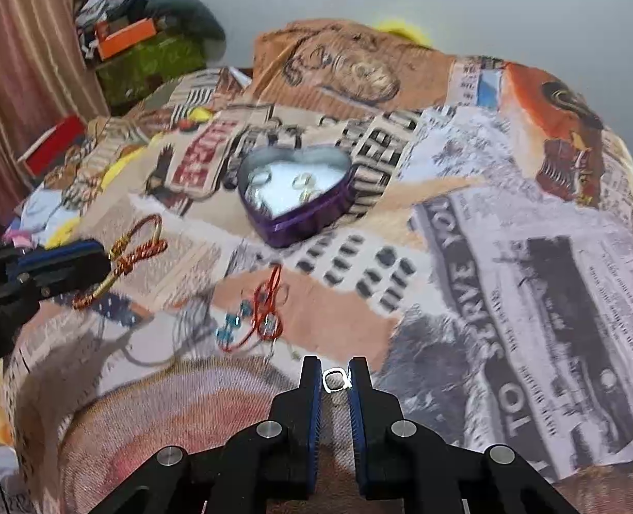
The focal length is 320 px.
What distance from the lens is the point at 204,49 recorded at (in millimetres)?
1422

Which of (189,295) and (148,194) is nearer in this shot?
(189,295)

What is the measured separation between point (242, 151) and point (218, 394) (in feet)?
0.896

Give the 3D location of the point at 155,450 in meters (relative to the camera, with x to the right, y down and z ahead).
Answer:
(-0.072, 0.082, 0.107)

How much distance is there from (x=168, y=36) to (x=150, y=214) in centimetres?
148.4

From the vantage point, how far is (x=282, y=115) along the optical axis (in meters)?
0.495

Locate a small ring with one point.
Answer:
(333, 379)

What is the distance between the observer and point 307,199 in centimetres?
24.5

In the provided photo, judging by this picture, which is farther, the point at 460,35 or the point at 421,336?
the point at 460,35

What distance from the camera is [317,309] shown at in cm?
16.3

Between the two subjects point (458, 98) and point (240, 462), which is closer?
point (240, 462)

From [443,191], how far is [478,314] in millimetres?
108

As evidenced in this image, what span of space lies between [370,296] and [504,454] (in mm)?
115

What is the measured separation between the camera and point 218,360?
147 mm

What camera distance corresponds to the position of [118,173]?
366 millimetres

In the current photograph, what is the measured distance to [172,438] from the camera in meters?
0.114

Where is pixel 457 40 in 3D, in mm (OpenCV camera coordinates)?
(554, -902, 985)

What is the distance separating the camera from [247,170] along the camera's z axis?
0.906 ft
